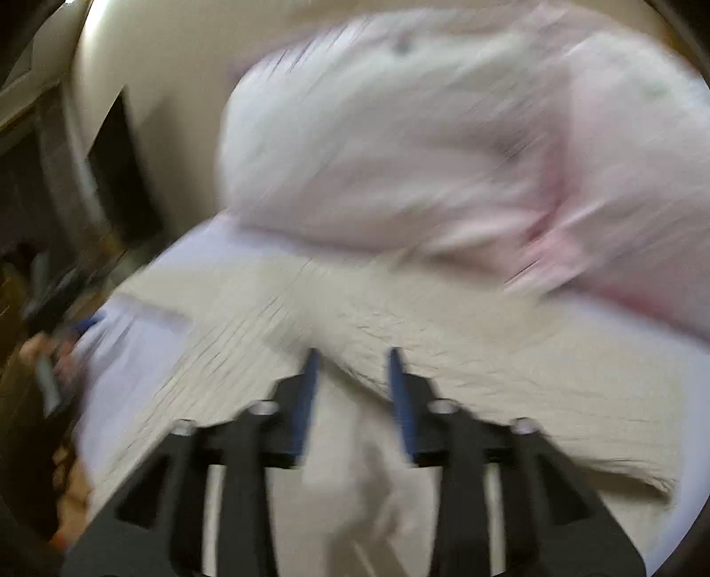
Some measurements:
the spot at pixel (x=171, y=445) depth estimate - 59 mm
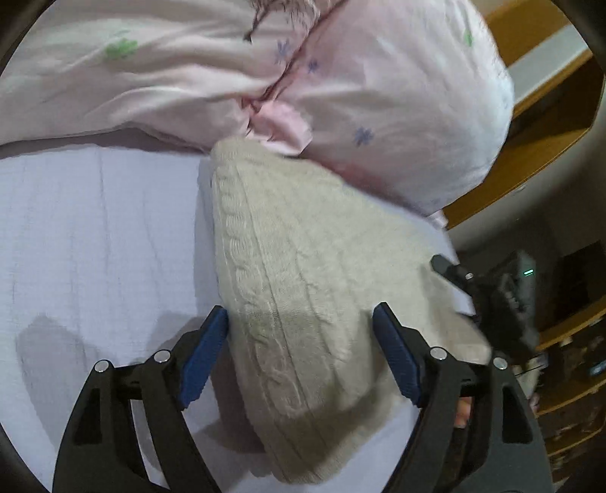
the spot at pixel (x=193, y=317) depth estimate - 117 mm
